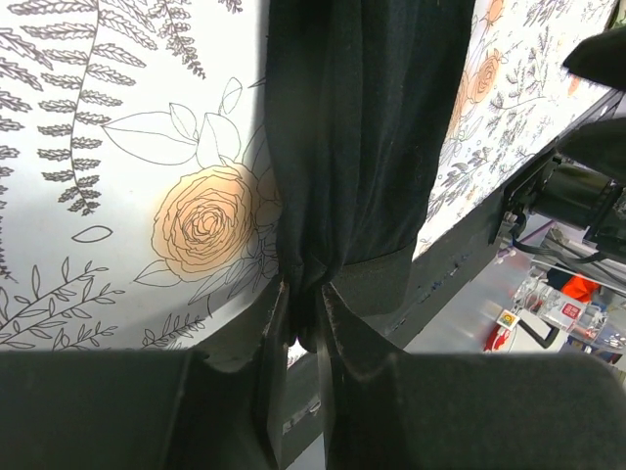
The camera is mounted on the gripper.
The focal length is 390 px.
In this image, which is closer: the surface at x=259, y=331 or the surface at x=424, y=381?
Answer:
The surface at x=424, y=381.
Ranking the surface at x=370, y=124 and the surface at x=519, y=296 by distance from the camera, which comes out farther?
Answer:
The surface at x=519, y=296.
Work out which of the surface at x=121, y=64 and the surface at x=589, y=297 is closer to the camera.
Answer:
The surface at x=121, y=64.
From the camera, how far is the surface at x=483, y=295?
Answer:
20.7 inches.
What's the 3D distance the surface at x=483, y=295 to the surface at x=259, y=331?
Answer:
20.0 inches.
